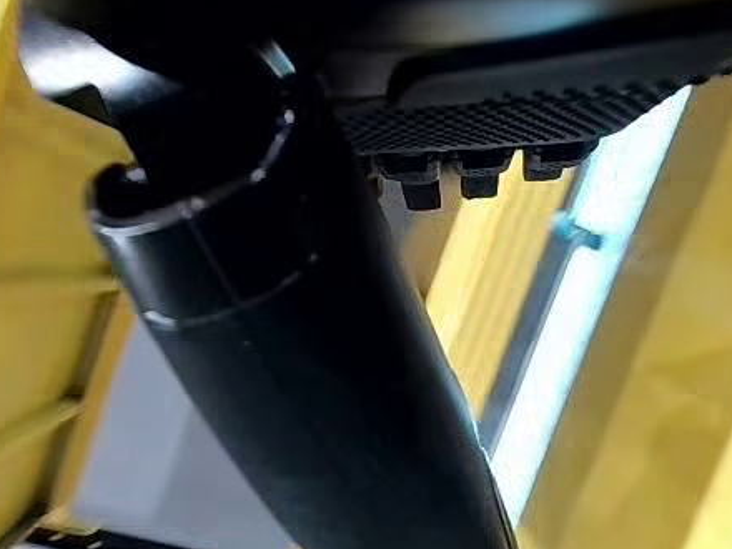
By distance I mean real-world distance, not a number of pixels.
(1) So how far is pixel (376, 253) from pixel (415, 533)?
Solution: 0.041 m.
(2) Please give distance of pixel (276, 145) from pixel (376, 278).
Solution: 0.017 m.
(3) Give me the range from the camera to pixel (376, 253).
Solution: 0.058 m.
(4) Along the viewing direction, how far away is pixel (276, 145)?
Solution: 0.051 m.
